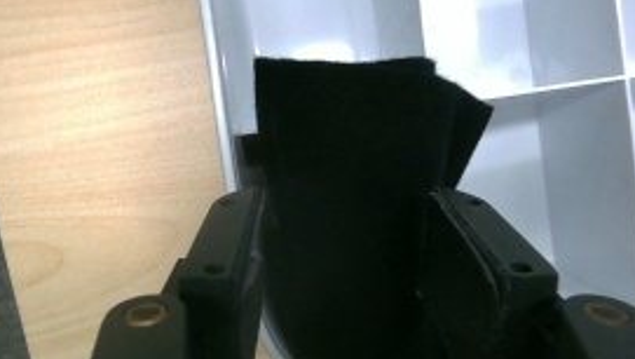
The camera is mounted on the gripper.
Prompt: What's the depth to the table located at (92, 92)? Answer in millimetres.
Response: 199 millimetres.

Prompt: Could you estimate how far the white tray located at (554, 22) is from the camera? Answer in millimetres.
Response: 195 millimetres.

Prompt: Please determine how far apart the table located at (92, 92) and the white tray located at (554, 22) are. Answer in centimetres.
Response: 18.0 centimetres.

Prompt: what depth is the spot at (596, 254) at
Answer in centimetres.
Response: 18.9 centimetres.

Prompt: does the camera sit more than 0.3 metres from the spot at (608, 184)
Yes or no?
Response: No.

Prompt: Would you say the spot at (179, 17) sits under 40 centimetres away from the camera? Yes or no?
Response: Yes.

